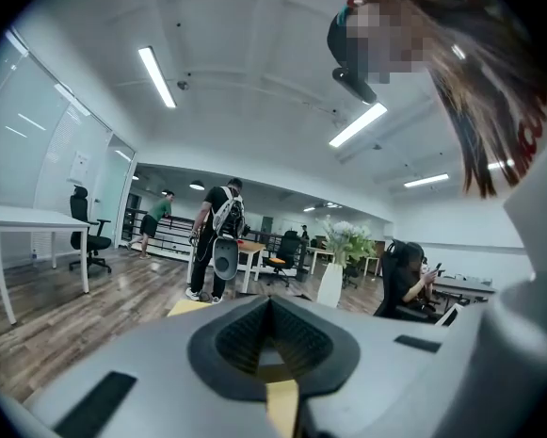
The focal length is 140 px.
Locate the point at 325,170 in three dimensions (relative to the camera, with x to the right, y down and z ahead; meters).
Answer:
(1.375, -1.282, 3.596)

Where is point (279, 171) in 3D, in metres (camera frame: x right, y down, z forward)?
(0.136, -1.106, 3.257)

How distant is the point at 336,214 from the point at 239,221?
4817 millimetres

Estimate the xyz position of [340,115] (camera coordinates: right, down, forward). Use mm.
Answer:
(1351, -2092, 2394)

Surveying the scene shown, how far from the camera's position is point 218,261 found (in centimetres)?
142.2

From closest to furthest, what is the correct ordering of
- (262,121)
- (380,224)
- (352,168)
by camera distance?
(262,121), (352,168), (380,224)

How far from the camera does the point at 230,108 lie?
2698 millimetres

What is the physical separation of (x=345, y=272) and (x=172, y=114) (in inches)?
222.29

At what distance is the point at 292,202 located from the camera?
5137 millimetres

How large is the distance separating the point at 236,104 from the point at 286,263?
3516mm

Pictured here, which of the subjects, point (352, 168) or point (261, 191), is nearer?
point (352, 168)

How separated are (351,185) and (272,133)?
259.7 cm

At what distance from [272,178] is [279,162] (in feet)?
1.469

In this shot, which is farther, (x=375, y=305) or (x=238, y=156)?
(x=238, y=156)

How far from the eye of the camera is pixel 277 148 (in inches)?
129.20

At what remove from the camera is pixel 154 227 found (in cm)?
226.7

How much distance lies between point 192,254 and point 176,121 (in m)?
3.228

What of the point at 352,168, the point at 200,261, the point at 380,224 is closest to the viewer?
the point at 200,261

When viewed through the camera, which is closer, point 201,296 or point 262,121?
point 201,296

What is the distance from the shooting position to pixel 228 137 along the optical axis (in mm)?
2990

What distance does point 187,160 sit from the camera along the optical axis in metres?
2.741

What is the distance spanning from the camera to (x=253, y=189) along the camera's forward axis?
4953 millimetres

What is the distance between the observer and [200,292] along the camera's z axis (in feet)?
4.956
